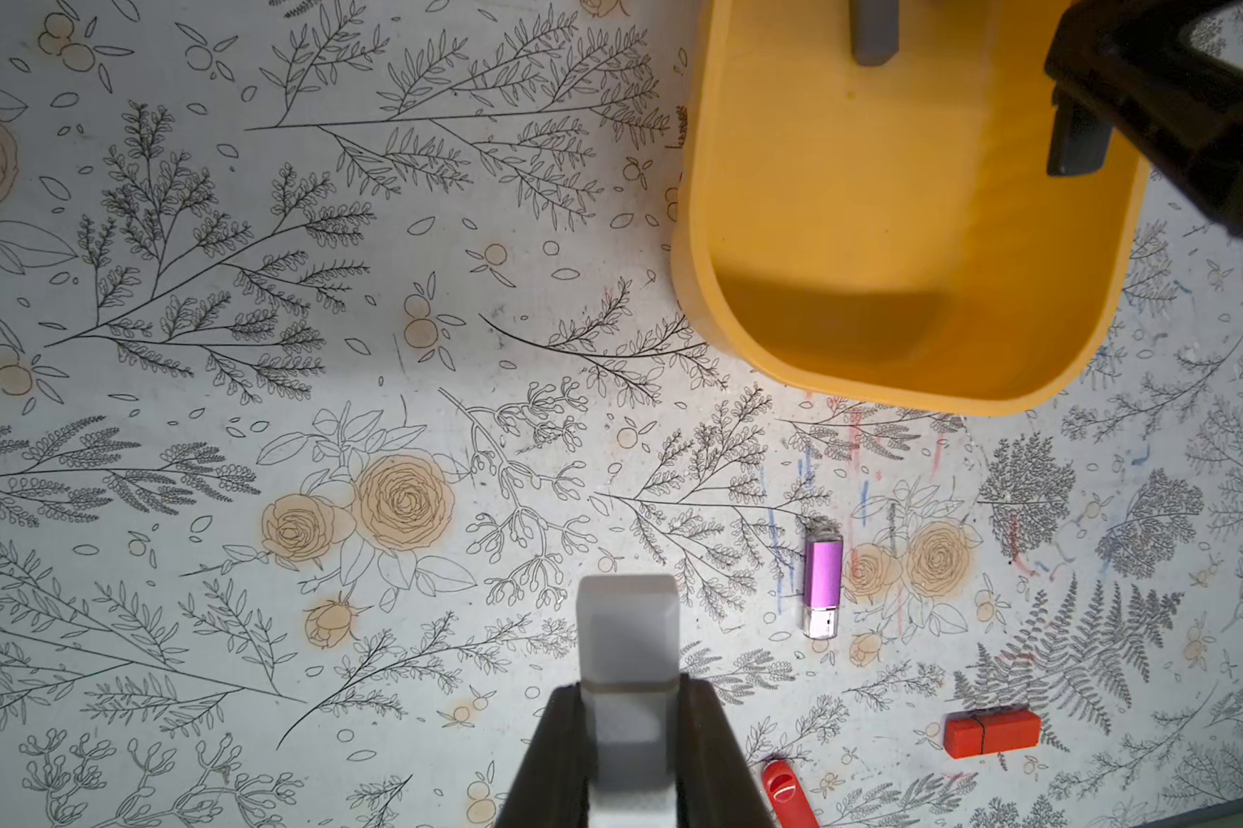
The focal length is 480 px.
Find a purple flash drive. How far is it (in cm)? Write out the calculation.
Pixel: (823, 542)
Edge pixels: (819, 638), (825, 529)
Size in pixels = √((825 - 819)² + (638 - 529)²) = 109 px
Actual size ≈ 5.0 cm
Depth = focal length × actual size / size in pixels = 480 × 5.0 / 109 = 22.0 cm
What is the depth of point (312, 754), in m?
0.20
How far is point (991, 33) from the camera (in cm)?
21.4
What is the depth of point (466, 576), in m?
0.20
